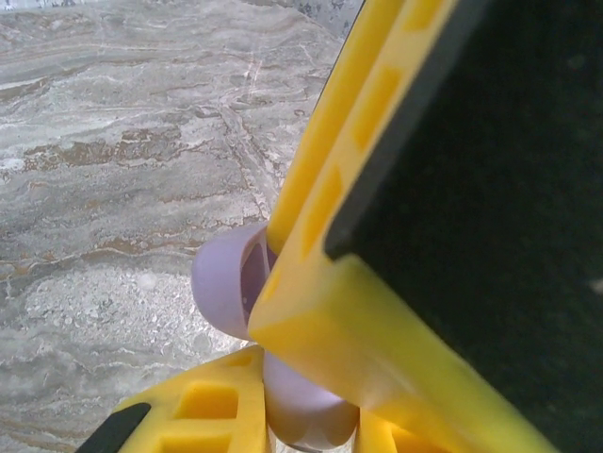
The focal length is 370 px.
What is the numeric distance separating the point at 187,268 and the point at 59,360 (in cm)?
8.8

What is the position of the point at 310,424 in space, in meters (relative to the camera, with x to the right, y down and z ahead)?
(0.002, 0.035, 0.066)

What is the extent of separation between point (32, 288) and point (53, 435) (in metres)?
0.09

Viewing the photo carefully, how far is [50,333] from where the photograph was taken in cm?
20.4

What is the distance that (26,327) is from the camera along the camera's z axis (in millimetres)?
203

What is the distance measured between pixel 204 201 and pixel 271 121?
0.456ft

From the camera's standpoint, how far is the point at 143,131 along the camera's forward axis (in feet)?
1.06

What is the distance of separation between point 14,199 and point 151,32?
276 millimetres

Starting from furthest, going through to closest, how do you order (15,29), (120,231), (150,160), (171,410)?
(15,29), (150,160), (120,231), (171,410)

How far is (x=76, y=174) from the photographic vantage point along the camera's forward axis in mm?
276

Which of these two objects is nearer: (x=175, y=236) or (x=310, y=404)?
(x=310, y=404)

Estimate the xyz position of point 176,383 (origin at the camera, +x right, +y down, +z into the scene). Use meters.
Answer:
(-0.023, 0.029, 0.069)

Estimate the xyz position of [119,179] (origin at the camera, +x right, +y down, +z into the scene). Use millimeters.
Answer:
(-139, -36, 284)

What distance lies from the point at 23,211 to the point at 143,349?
128 mm

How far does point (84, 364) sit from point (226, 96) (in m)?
0.29

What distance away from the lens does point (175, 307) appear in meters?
0.23

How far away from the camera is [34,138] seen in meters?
0.28

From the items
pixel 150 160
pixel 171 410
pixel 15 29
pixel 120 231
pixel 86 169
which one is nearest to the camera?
pixel 171 410

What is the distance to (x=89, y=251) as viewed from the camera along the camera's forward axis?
241 millimetres

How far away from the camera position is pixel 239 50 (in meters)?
0.46

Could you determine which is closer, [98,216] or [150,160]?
[98,216]

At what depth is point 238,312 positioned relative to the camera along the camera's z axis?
0.07 m

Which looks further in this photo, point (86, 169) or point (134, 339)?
point (86, 169)
